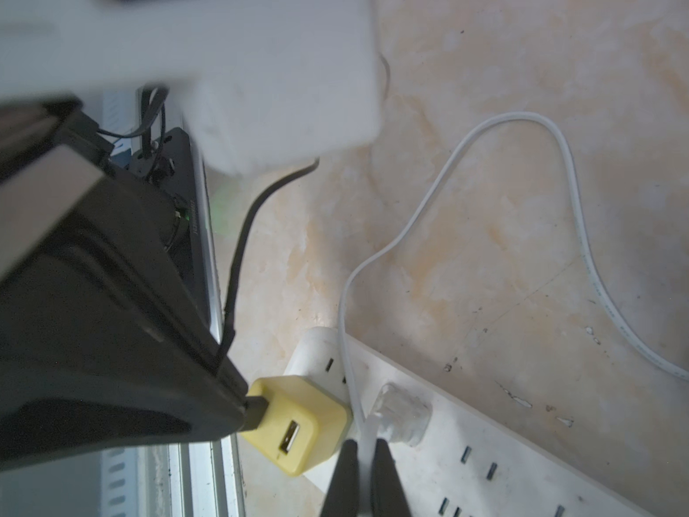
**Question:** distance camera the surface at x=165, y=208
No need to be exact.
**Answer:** approximately 254 mm

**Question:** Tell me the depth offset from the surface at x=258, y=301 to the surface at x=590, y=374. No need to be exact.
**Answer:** approximately -89 mm

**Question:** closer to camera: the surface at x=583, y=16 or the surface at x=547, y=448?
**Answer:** the surface at x=547, y=448

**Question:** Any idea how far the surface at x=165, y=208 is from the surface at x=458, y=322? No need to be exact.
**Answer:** approximately 240 mm

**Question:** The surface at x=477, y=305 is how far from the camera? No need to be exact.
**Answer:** approximately 173 mm

